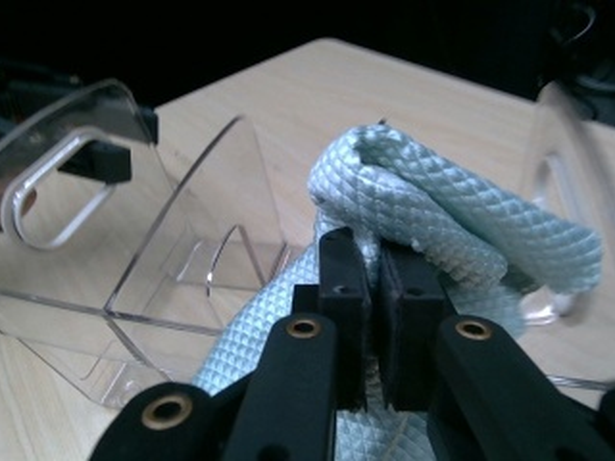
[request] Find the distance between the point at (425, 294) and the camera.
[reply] Approx. 72 mm
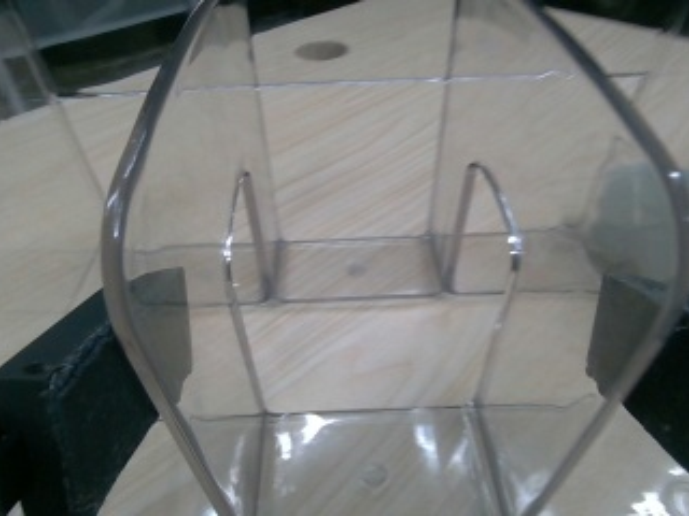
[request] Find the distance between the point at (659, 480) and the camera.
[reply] Approx. 156 mm
